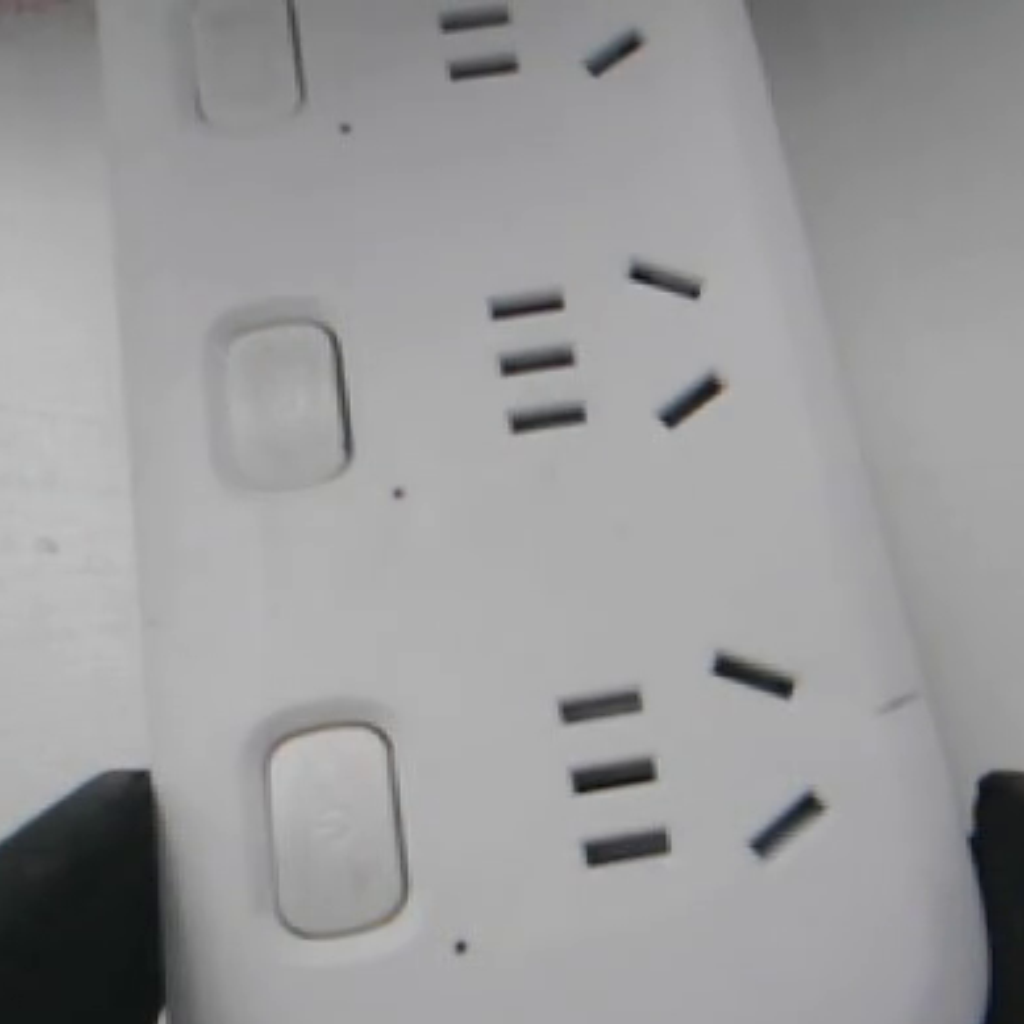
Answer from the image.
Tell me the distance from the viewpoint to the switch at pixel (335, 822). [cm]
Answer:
10.8cm.
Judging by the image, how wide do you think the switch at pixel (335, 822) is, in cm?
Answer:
1.1cm.
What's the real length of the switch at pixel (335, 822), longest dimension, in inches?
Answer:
0.7in.
